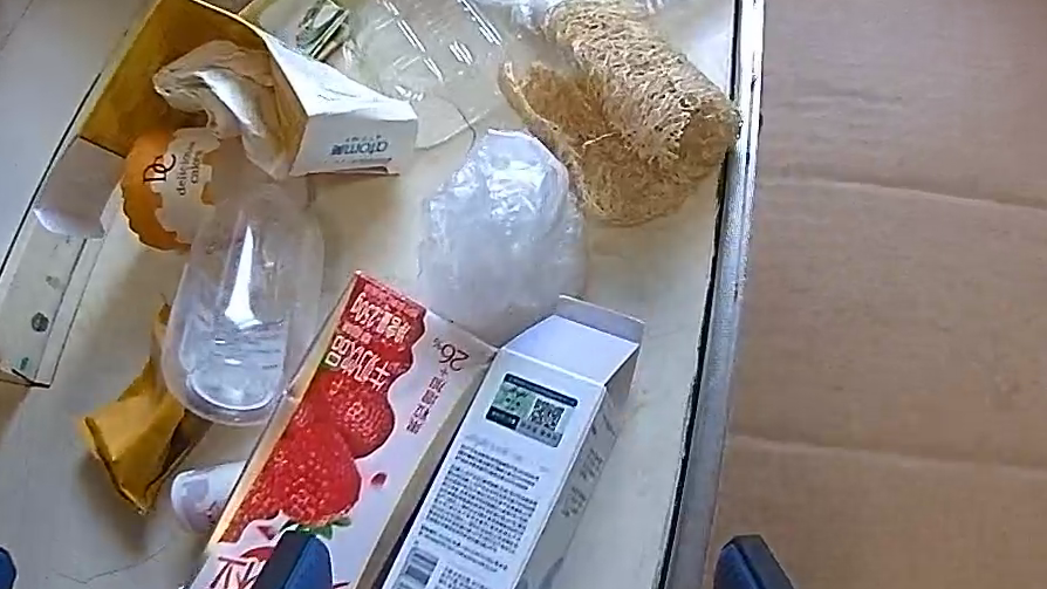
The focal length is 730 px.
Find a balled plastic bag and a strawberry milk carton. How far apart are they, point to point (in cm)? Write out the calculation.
Balled plastic bag: at (503, 232), depth: about 24.6 cm
Strawberry milk carton: at (347, 454), depth: about 24.4 cm
Difference across the image: about 9.3 cm
Depth difference = 24.6 - 24.4 = 0.2 cm
Straight-line distance = sqrt(difference across the image^2 + depth difference^2) = sqrt(9.3^2 + 0.2^2) = 9.3 cm
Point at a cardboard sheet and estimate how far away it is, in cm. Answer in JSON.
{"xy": [952, 417], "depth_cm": 20.4}
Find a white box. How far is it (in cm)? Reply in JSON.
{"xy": [497, 518], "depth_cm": 22.5}
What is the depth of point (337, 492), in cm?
24.2
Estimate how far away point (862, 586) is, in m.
0.199
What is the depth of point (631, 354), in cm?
23.6
